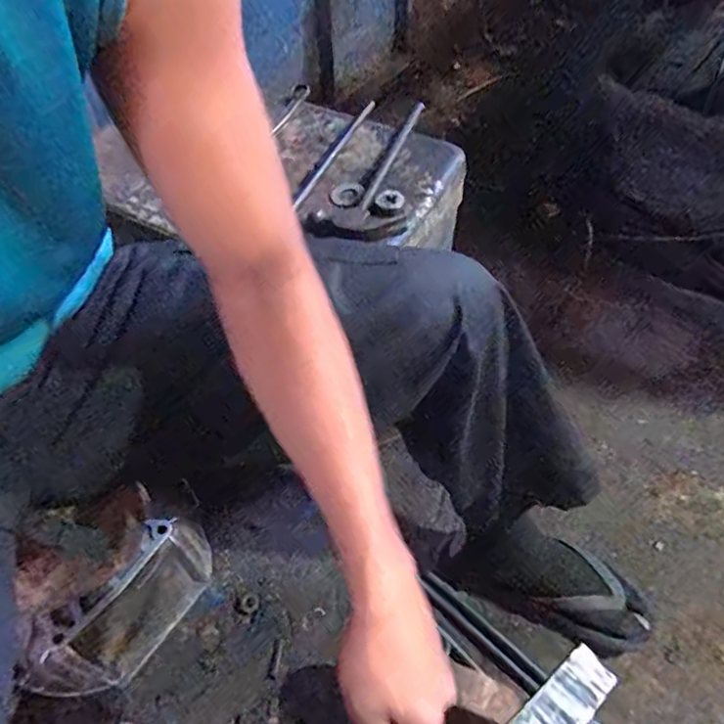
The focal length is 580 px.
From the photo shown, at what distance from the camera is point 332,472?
1.283 feet

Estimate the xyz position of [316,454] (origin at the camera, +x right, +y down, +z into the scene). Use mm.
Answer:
(-31, 63, 394)

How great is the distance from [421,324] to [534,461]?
23.2 centimetres

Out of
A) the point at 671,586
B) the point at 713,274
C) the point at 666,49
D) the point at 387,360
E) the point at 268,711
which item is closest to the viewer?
the point at 387,360

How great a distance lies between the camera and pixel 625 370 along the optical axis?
1.038 m

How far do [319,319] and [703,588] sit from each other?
73.9 cm

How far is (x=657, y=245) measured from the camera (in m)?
1.193

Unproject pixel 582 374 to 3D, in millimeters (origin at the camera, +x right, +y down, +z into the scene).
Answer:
(393, 22, 1039)

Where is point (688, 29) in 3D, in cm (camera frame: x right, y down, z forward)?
(82.2, -83.7, 146.9)

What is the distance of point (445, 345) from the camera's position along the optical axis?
0.488 metres

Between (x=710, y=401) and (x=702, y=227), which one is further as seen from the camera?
(x=702, y=227)

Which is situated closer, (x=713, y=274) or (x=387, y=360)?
(x=387, y=360)

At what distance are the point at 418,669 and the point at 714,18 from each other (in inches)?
65.50

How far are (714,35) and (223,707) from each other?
171.3 cm

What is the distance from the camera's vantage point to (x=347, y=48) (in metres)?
1.343

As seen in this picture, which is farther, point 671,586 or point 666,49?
point 666,49

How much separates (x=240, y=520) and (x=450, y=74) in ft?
4.598

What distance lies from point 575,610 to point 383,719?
1.514ft

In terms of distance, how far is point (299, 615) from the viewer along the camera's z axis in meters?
0.799

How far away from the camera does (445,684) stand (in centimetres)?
40.5

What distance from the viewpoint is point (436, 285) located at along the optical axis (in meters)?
0.482

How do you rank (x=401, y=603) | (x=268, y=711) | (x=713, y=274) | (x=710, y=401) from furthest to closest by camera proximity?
1. (x=713, y=274)
2. (x=710, y=401)
3. (x=268, y=711)
4. (x=401, y=603)

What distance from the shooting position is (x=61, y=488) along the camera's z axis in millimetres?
486
